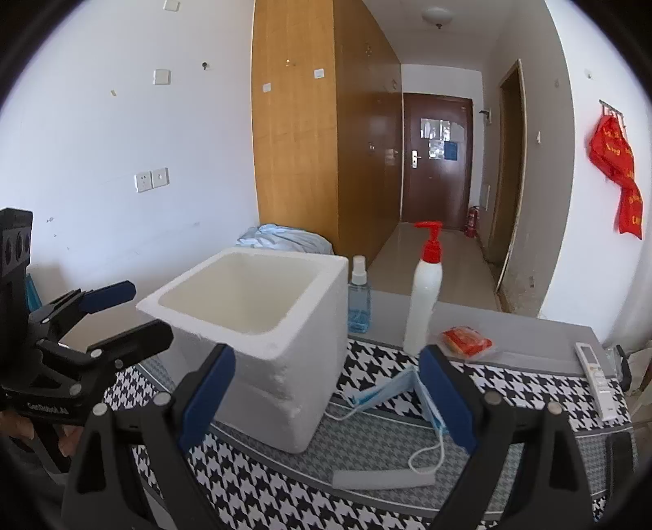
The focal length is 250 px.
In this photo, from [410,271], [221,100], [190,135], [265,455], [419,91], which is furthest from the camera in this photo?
[419,91]

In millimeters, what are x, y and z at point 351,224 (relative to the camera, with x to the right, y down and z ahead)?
(164, -357, 1652)

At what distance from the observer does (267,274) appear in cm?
31.9

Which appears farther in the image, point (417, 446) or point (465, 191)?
point (465, 191)

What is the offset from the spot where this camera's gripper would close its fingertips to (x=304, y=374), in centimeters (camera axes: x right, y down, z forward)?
(-1.9, 4.3, 6.6)

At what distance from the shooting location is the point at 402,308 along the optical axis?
1.530 ft

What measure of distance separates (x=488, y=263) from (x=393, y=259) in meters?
1.123

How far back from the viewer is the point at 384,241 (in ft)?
9.331

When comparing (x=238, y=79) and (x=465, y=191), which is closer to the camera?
(x=238, y=79)

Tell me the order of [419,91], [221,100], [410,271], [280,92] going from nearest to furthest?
[221,100] → [280,92] → [410,271] → [419,91]

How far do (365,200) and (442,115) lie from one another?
2324mm

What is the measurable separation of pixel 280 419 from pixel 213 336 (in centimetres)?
8.8

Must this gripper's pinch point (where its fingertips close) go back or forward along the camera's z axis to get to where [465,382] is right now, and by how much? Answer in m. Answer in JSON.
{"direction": "back", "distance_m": 0.053}

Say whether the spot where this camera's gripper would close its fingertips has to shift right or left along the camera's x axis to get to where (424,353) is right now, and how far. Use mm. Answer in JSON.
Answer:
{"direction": "right", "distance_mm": 43}

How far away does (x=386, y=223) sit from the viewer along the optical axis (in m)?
2.713

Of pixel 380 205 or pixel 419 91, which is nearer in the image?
pixel 380 205

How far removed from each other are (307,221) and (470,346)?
131.7 centimetres

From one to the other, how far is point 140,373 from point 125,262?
82.1cm

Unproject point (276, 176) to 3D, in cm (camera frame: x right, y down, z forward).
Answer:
(-31.9, -63.5, 146.3)

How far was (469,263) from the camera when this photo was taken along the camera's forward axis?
2353 millimetres

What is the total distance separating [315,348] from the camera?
21.2cm

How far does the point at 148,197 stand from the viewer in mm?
881

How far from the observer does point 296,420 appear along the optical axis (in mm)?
188

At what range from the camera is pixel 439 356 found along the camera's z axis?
9.5cm

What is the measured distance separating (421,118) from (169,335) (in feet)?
12.656

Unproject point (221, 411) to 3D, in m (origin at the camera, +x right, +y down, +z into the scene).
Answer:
(-0.112, 0.143, 0.223)

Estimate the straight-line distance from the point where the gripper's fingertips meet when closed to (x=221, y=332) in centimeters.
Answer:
8.9
